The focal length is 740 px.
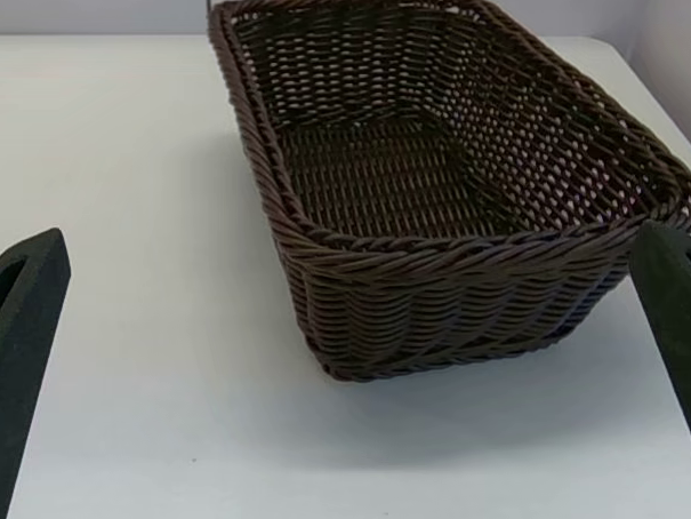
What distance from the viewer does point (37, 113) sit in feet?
1.832

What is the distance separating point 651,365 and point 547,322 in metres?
0.061

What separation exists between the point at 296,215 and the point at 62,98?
0.369 meters

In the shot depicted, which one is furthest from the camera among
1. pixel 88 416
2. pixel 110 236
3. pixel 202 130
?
pixel 202 130

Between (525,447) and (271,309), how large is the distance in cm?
14.3

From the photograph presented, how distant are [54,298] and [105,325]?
0.270 m

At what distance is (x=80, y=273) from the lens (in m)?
0.402

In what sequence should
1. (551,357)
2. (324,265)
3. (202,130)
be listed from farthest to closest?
(202,130), (551,357), (324,265)

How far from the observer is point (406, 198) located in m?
0.461

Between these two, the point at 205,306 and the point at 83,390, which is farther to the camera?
the point at 205,306

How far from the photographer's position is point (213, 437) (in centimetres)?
31.5

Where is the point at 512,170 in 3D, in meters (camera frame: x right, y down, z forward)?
(0.097, -0.052, 0.448)

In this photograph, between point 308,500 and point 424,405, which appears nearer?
point 308,500

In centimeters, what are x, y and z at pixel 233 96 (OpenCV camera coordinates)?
(-5.9, -8.4, 37.8)

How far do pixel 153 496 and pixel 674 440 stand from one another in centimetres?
22.2

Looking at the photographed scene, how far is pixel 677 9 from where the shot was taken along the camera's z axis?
0.628 m

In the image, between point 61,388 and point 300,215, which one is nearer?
point 300,215

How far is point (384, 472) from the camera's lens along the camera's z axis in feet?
1.003

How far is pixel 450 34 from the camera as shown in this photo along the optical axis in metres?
0.502

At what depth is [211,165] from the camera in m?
0.500

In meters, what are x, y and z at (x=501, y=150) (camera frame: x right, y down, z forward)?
(0.093, -0.066, 0.458)

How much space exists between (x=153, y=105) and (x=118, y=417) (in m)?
0.319

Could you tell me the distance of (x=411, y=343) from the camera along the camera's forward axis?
12.93 inches
